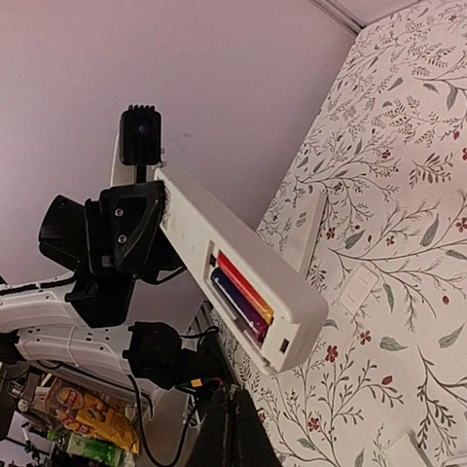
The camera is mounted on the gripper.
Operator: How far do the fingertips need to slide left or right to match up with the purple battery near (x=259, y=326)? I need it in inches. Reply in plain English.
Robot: The side-to-side move that centers the gripper on the purple battery near (x=259, y=326) is 0.4 in to the right.
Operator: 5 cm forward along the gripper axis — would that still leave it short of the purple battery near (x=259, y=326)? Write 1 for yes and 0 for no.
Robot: 0
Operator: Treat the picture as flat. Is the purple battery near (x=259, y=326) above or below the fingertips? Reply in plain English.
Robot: The purple battery near (x=259, y=326) appears above the fingertips in the picture.
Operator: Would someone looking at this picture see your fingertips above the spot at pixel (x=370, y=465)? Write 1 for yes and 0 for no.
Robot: 1.
